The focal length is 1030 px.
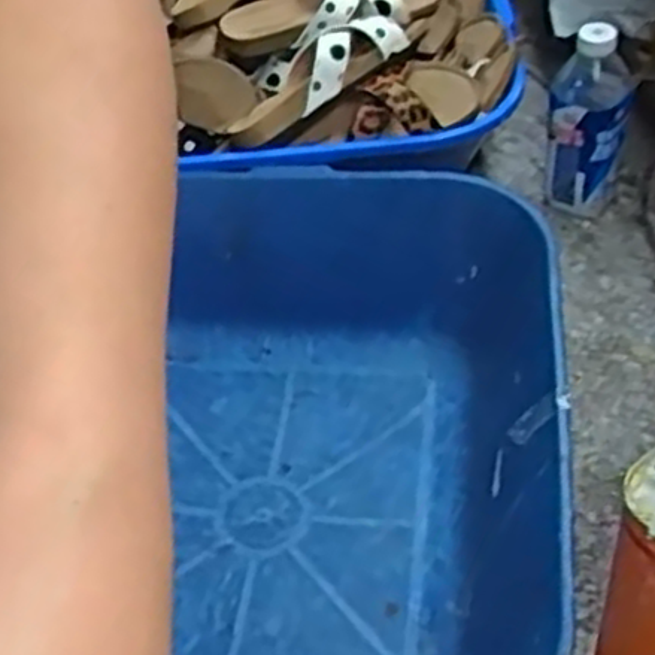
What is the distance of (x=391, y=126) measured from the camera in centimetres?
109.0

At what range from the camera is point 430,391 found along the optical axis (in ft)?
3.46

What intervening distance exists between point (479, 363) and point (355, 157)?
0.818ft

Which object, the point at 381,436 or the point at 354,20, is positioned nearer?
the point at 381,436

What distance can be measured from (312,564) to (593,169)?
56.4 centimetres

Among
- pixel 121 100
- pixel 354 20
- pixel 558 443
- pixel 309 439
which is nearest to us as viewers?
pixel 121 100

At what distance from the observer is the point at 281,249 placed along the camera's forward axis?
111.4 centimetres

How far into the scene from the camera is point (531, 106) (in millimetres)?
1447

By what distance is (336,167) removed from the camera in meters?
1.06

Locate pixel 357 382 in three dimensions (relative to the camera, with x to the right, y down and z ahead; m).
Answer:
(0.032, 0.059, 1.091)

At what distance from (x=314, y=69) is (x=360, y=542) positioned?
1.674 feet

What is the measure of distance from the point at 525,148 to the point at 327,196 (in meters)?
0.38

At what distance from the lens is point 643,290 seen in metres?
1.14

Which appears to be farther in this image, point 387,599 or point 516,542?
point 387,599

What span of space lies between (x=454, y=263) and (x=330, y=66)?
0.871ft

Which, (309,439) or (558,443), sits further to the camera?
(309,439)

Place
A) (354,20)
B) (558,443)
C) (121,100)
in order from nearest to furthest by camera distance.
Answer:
(121,100), (558,443), (354,20)

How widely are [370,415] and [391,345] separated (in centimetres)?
8.4

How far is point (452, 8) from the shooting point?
49.68 inches

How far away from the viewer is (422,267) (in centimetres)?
105.3

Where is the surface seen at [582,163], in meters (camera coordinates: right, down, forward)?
(0.292, -0.188, 1.173)

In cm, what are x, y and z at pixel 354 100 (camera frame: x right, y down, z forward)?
(2.9, -24.5, 110.4)

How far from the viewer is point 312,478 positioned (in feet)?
3.22
